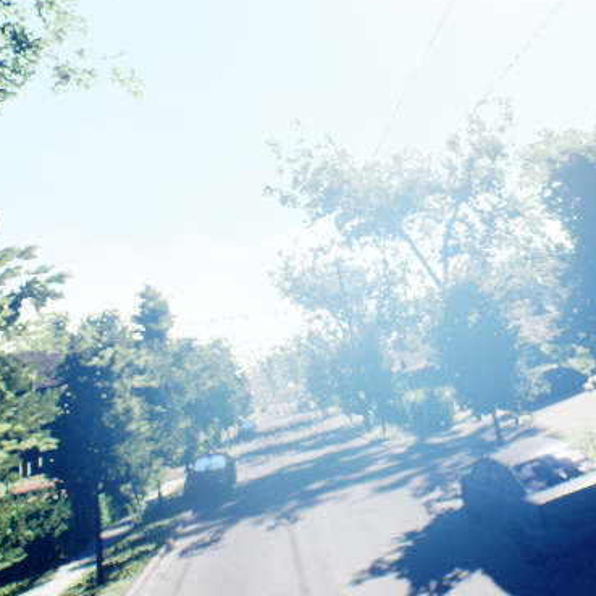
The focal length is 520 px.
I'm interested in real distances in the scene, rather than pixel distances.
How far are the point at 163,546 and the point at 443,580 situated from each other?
10105mm

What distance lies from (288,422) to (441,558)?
201ft

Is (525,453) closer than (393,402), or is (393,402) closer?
(525,453)

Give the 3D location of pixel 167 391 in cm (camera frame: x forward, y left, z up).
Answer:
(2291, 512, -362)

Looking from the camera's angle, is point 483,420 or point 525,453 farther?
point 483,420

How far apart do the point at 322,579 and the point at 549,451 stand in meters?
5.20

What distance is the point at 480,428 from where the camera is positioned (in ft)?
84.0

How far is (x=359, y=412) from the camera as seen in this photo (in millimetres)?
57545

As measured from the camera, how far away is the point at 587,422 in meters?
19.4

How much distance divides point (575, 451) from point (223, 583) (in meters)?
8.05

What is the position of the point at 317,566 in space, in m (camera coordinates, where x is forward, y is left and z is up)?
(12.16, -0.55, -5.64)

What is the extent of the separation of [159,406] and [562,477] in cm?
1595

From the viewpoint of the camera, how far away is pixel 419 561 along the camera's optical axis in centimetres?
1084

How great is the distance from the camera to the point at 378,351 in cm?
3273

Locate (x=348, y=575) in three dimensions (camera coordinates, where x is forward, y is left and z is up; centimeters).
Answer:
(1110, -111, -537)

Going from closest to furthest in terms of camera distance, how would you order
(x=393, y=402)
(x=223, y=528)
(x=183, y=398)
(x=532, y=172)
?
(x=532, y=172)
(x=223, y=528)
(x=183, y=398)
(x=393, y=402)

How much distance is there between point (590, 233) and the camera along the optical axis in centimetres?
751

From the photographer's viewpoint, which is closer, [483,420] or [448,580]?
[448,580]

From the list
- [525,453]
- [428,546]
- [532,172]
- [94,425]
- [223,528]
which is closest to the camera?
[532,172]

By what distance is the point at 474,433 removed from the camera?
82.0 ft

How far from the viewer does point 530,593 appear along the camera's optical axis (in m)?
8.30

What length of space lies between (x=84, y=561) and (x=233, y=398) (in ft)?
99.1

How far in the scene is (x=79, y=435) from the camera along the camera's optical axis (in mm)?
13794
